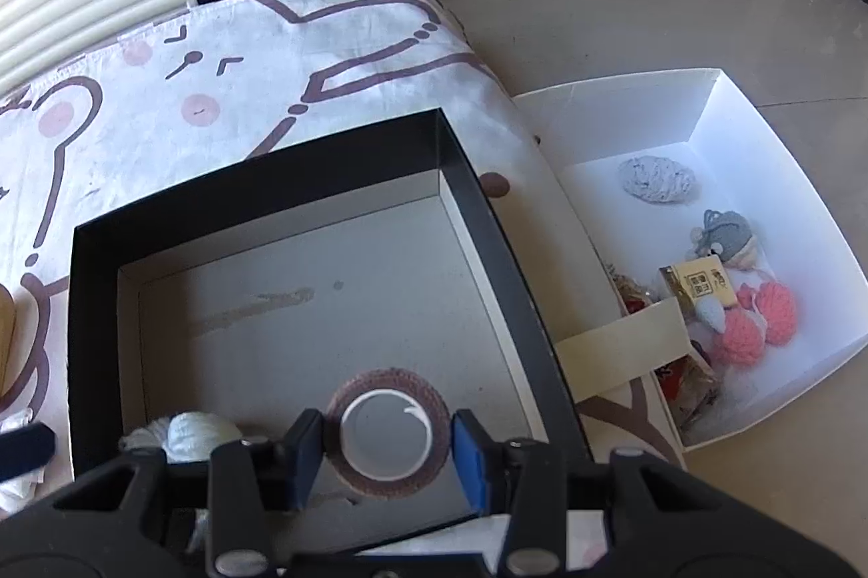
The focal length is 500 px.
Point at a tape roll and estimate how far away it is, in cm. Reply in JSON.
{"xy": [386, 433], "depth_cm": 13.4}
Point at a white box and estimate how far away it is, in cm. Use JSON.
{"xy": [693, 118], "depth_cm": 45.1}
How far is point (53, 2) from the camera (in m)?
0.34
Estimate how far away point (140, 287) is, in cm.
27.3
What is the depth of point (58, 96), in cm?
38.3
